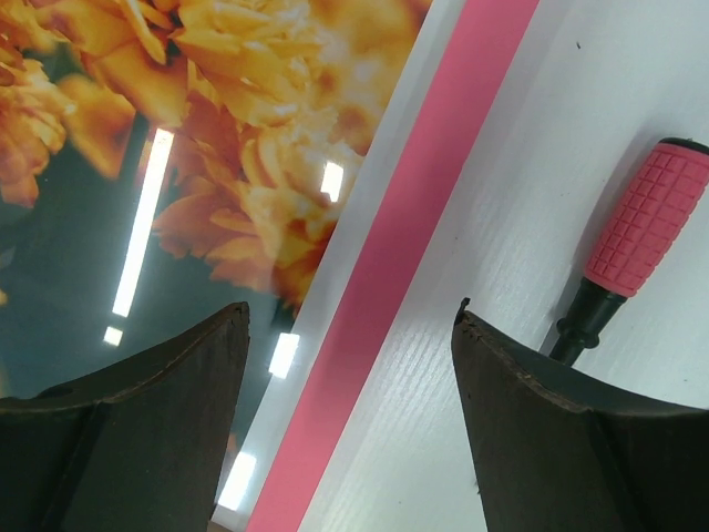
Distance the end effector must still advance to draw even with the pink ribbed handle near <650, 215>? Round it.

3 cm.

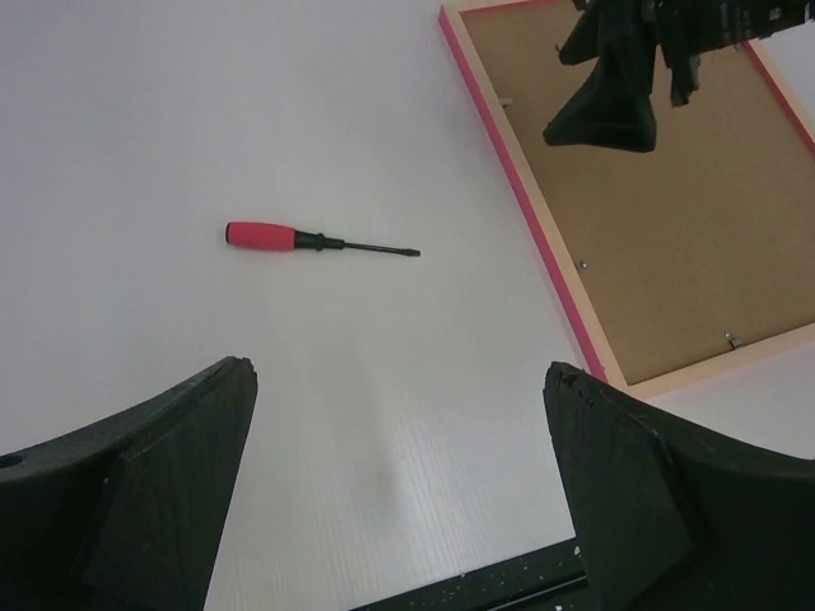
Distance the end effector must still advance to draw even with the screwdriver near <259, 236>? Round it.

23 cm.

